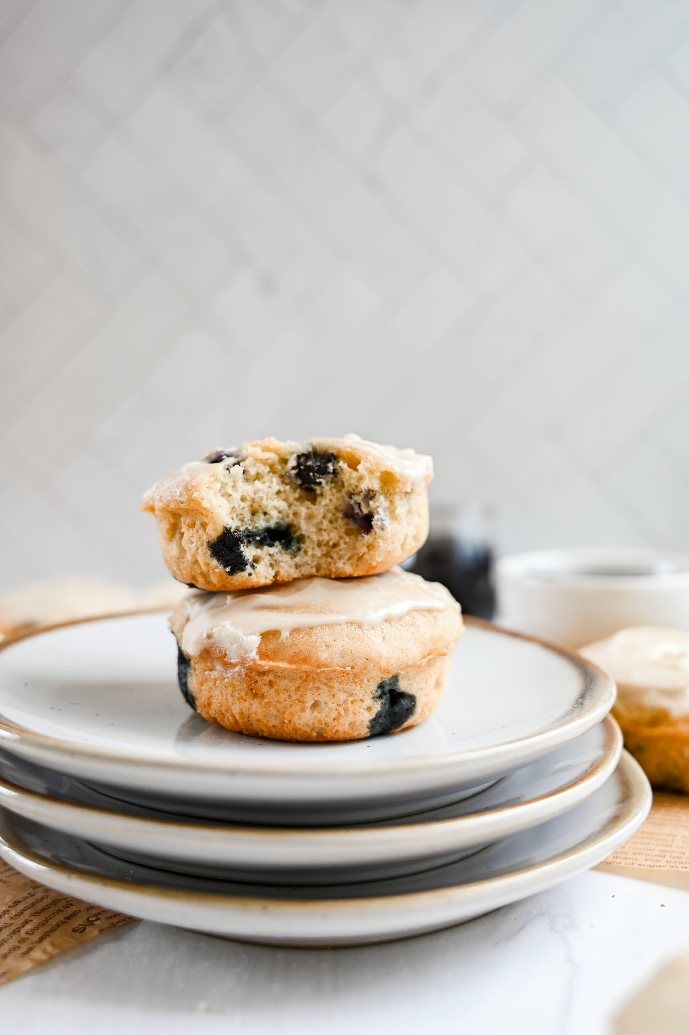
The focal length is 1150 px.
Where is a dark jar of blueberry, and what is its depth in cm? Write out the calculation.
Pixel: (460, 556)
Edge pixels: (447, 504), (477, 617)
Size in the image = √((477 − 447)² + (617 − 504)²) = 117 px
Real size ≈ 4.7 cm
Distance from the camera = focal length × real size / size in the image = 1150 × 4.7 / 117 = 46.2 cm
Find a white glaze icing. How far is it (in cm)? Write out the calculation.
Pixel: (304, 610)
Edge pixels: (185, 626), (444, 589)
Size in the image = √((444 − 185)² + (626 − 589)²) = 262 px
Real size ≈ 6.5 cm
Distance from the camera = focal length × real size / size in the image = 1150 × 6.5 / 262 = 28.5 cm
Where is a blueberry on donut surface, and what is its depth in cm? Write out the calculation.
Pixel: (184, 677)
Edge pixels: (178, 646), (194, 710)
Size in the image = √((194 − 178)² + (710 − 646)²) = 66 px
Real size ≈ 1.7 cm
Distance from the camera = focal length × real size / size in the image = 1150 × 1.7 / 66 = 29.6 cm
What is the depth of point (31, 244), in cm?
64.7
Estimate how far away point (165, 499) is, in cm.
28.7
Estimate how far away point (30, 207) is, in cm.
64.3
